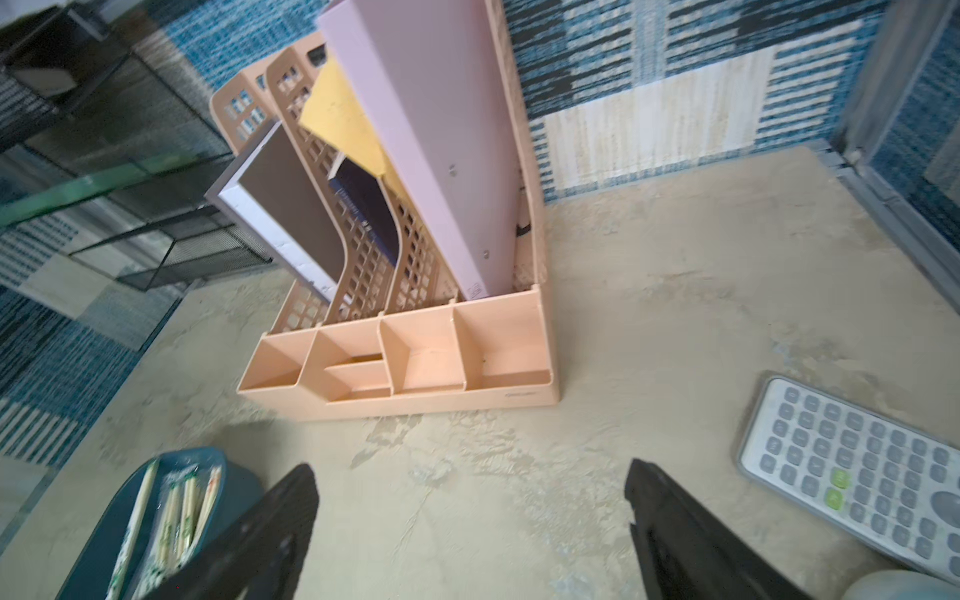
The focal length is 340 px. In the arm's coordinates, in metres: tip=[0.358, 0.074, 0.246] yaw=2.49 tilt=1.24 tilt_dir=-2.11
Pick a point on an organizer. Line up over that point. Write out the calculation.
Organizer: at (401, 348)
Spot straight below the gripper: (570, 585)
Gap right in the picture ≈ -0.141 m
Gap up in the picture ≈ 0.189 m
Picture right, in the arm's axes = (cos(yaw), sin(yaw)) = (cos(2.49), sin(2.49)) = (-0.795, 0.606)
Picture up, in the arm's axes = (-sin(yaw), cos(yaw)) = (-0.606, -0.795)
Move = gap right · picture right + gap up · picture up = -0.141 · (-0.795, 0.606) + 0.189 · (-0.606, -0.795) = (-0.002, -0.236) m
Target = tip + move = (0.358, 0.074) + (-0.002, -0.236) = (0.356, -0.162) m
Distance to move = √((-0.002)² + (-0.236)²) = 0.236 m
Lined up already (within 0.02 m)? 0.236 ≥ 0.02, so no
